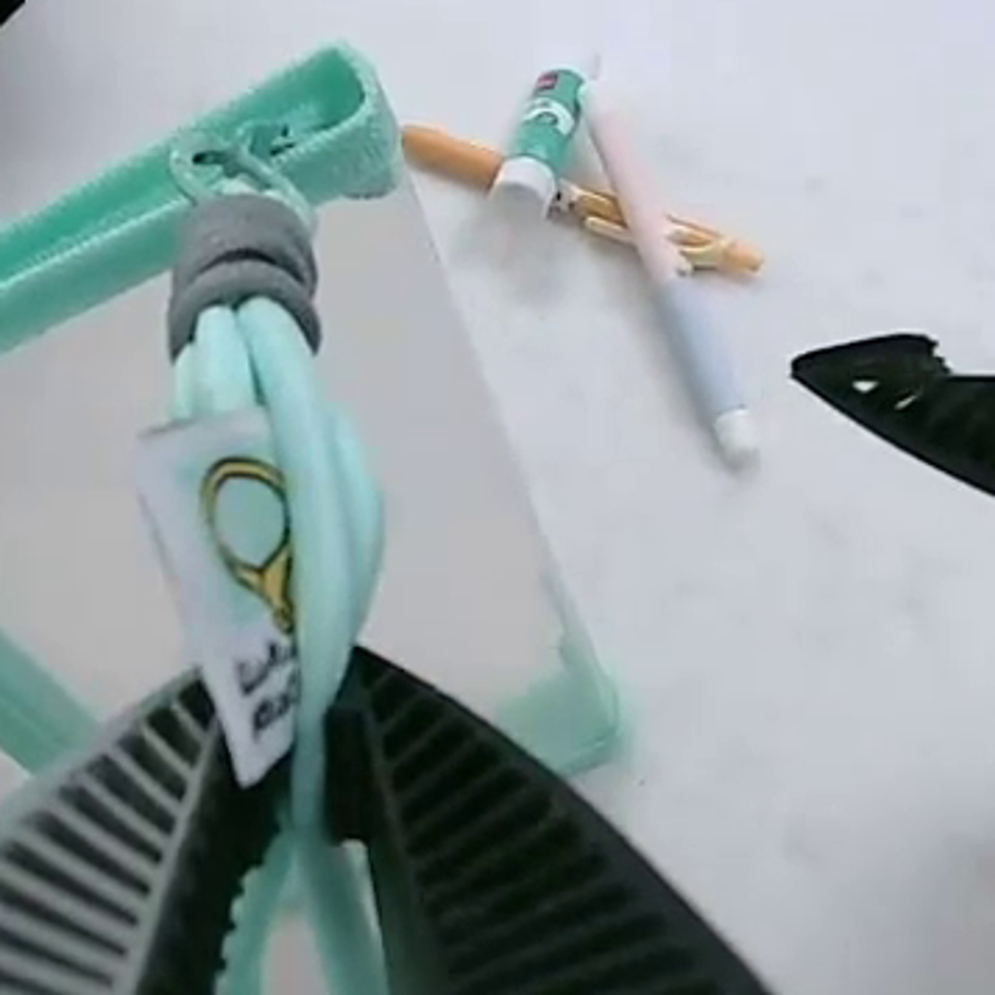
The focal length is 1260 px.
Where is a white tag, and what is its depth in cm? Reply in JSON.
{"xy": [207, 472], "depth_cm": 11.8}
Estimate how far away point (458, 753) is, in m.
0.114
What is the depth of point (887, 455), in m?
0.373
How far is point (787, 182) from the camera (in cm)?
42.0
